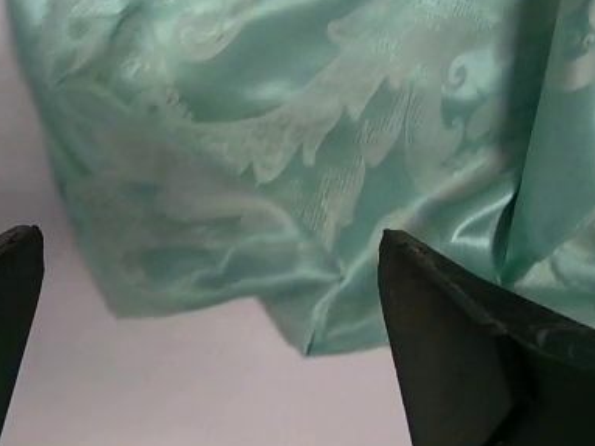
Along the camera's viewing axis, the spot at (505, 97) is 30.0 centimetres out.
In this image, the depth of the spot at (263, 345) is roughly 32.0 centimetres.
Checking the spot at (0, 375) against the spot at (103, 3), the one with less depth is the spot at (0, 375).
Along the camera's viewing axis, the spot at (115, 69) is 22.8 centimetres out.
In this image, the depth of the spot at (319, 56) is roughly 26.0 centimetres.
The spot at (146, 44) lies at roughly 22.9 centimetres from the camera.
